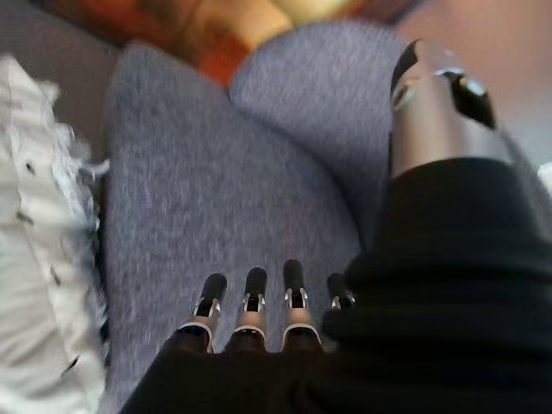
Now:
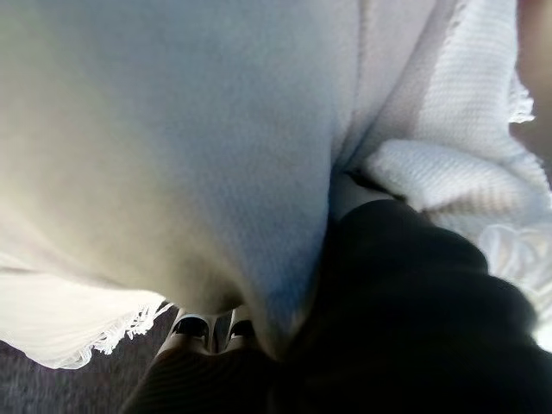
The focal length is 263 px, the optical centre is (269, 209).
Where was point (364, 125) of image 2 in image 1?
out of view
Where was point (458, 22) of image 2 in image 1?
out of view
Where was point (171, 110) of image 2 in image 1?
out of view
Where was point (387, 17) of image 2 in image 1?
out of view
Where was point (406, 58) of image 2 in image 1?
out of view
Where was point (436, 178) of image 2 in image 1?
out of view
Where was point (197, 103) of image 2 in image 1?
out of view
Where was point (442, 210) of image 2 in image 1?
out of view
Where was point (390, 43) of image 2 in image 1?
out of view
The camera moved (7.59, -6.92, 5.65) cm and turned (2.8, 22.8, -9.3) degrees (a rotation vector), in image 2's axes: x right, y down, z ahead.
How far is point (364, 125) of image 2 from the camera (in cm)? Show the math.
Match in image 1: out of view, so can't triangulate
Estimated depth ≈ 8.7 cm
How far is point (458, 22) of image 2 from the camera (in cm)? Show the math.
Match in image 1: out of view, so can't triangulate
Estimated depth ≈ 8.0 cm
